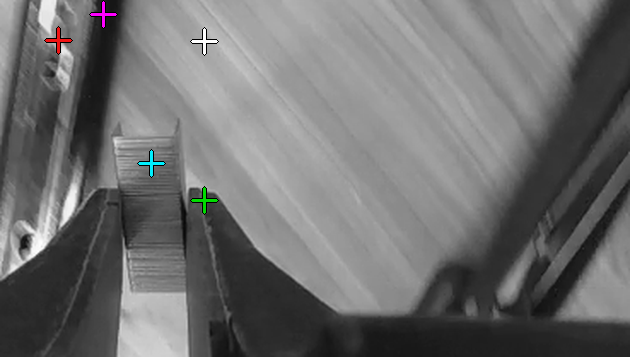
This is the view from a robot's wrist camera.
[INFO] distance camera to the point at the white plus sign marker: 9 in
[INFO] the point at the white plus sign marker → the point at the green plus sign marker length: 4 in
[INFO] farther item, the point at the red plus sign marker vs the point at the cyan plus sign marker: the point at the red plus sign marker
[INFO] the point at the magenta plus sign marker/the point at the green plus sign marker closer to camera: the point at the green plus sign marker
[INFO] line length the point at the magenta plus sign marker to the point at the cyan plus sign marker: 3 in
